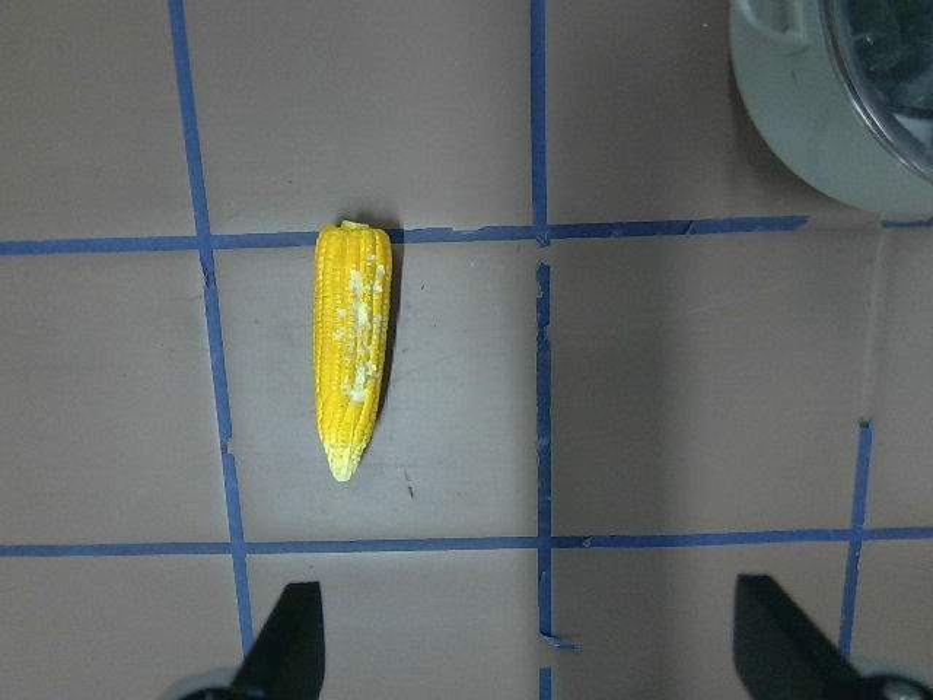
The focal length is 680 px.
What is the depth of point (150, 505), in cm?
51.8
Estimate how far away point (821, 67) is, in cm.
34.8
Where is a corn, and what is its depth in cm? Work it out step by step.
Position in the image: (354, 251)
Opposite edges: (345, 480), (354, 224)
Size in pixels = sqrt((354 - 345)**2 + (480 - 224)**2) = 256 px
Physical size ~ 17.4 cm
Distance = focal length * physical size / size in pixels = 680 * 17.4 / 256 = 46.2 cm
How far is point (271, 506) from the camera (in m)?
0.517
